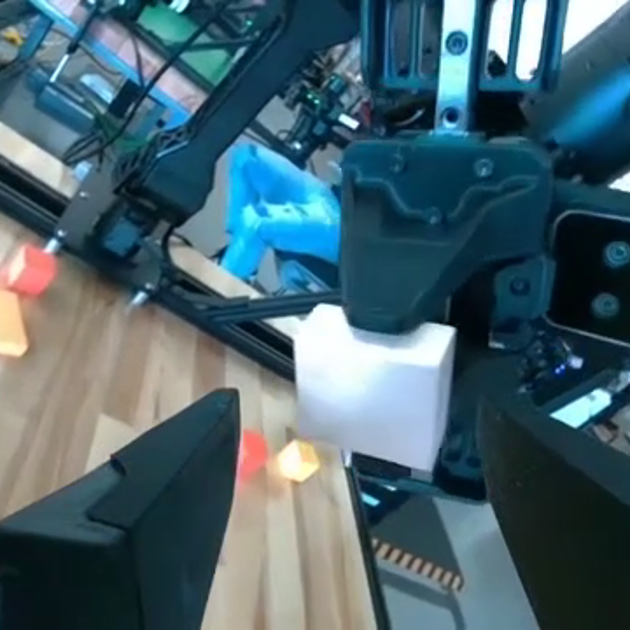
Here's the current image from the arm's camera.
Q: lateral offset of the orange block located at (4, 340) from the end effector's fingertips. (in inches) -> Left 10.6 in.
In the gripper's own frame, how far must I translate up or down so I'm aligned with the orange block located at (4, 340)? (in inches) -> Down 4.6 in.
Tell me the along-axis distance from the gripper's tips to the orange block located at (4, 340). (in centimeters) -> 33.2 cm.
